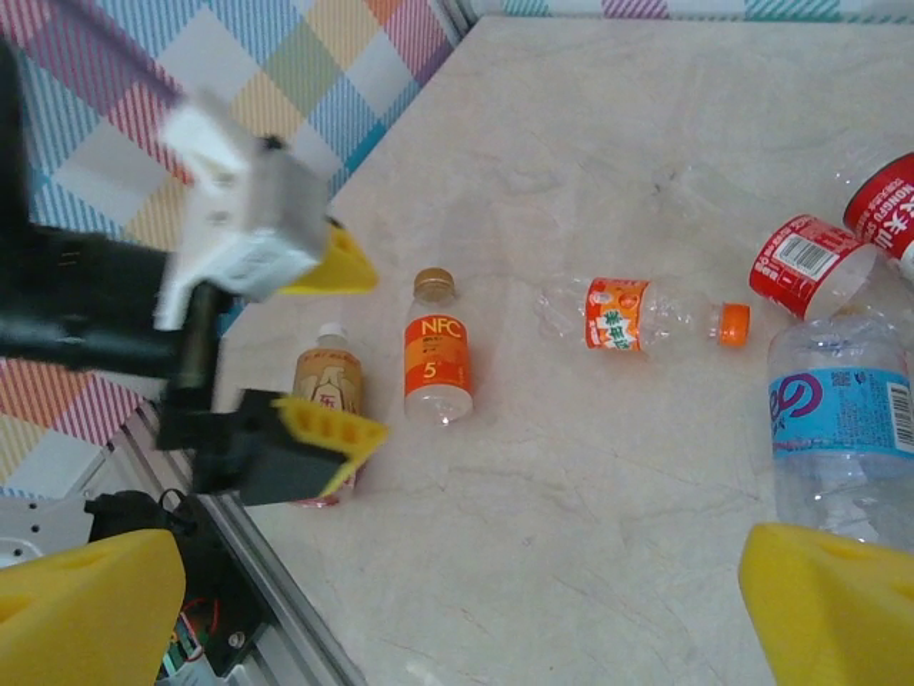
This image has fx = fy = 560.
Operator: Does the right side of the frame lie nearer to the orange-capped bottle at pixel (636,315) than the left side does?
Robot: yes
Operator: Scanning the photo from top to bottom, do you reach the red-label bottle at pixel (807,257) before the blue-label bottle at pixel (843,429)?
Robot: yes
Operator: Would it be wrong to say the blue-label bottle at pixel (843,429) is in the right half of the picture?
Robot: no
Operator: Cutting the photo along a vertical line between the orange-capped bottle at pixel (636,315) and the brown-label bottle at pixel (330,379), which half, right or left, would the brown-label bottle at pixel (330,379) end up in?
Robot: left
Operator: Were the two exactly the same model, which would appear tinier in this gripper's view, the red-label bottle at pixel (807,257) or the brown-label bottle at pixel (330,379)?
Robot: the brown-label bottle
Operator: If the image were flipped left-to-right, on which side of the brown-label bottle at pixel (330,379) would the red-label bottle at pixel (807,257) be, left or right?
Robot: left
